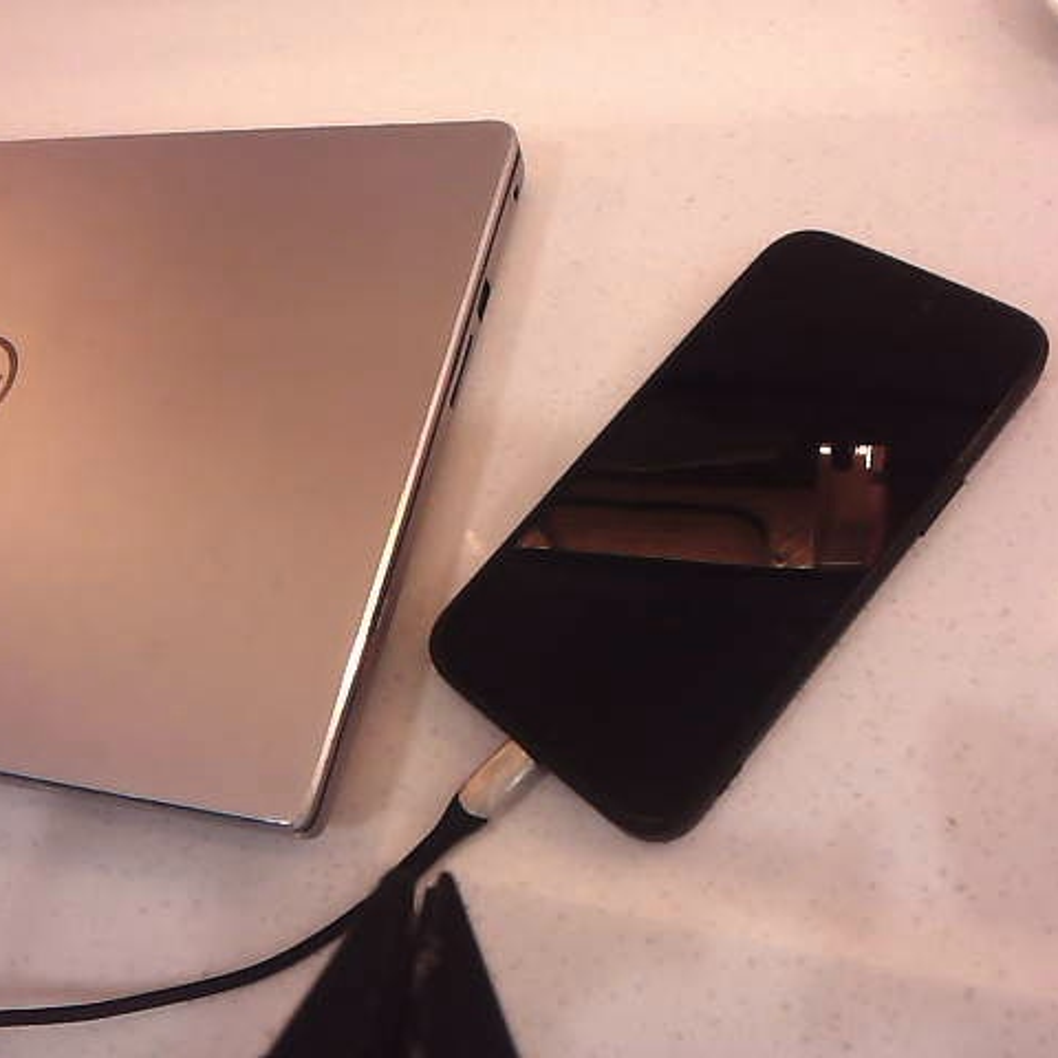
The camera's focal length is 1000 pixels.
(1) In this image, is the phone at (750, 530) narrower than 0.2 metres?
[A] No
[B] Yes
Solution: B
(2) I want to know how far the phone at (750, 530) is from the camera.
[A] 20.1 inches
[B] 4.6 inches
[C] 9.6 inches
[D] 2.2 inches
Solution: C
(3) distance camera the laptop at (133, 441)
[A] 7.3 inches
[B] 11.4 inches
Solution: B
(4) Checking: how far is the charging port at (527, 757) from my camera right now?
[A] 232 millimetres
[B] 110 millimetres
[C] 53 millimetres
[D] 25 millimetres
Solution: A
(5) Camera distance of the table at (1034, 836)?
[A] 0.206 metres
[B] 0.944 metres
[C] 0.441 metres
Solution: A
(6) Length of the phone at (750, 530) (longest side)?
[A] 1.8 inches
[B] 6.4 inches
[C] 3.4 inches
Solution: B
